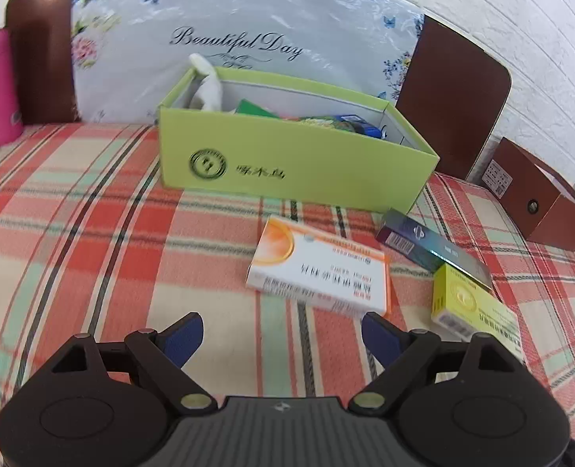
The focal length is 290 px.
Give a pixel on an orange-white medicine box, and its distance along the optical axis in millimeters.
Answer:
(319, 275), 221 millimeters

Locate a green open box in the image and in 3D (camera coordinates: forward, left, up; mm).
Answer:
[294, 159], at (267, -6, 69)

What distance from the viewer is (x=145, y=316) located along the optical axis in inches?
7.25

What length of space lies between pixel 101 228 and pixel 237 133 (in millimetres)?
149

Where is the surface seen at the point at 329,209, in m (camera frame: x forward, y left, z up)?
(0.311, -0.045, 0.026)

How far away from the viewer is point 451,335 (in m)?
0.220

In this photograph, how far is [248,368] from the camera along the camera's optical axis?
177 millimetres

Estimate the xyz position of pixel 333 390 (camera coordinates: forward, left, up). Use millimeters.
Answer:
(177, -32, -106)

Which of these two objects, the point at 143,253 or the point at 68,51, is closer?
the point at 143,253

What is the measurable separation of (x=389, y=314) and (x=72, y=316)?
0.254m

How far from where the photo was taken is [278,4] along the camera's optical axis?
286mm

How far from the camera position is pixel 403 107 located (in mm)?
395

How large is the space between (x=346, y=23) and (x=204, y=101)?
21.5 cm

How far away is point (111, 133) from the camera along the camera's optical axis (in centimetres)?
33.7

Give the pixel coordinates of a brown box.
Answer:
[538,206]

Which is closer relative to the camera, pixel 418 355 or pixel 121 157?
pixel 418 355

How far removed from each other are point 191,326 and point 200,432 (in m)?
0.079

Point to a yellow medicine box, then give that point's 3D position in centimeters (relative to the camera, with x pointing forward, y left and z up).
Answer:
[474, 313], at (21.2, -16.4, -6.8)

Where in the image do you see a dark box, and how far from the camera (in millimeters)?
(431,246), 280 millimeters

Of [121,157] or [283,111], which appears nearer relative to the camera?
[121,157]

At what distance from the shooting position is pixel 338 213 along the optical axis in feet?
1.015

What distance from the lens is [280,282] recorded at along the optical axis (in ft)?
0.694
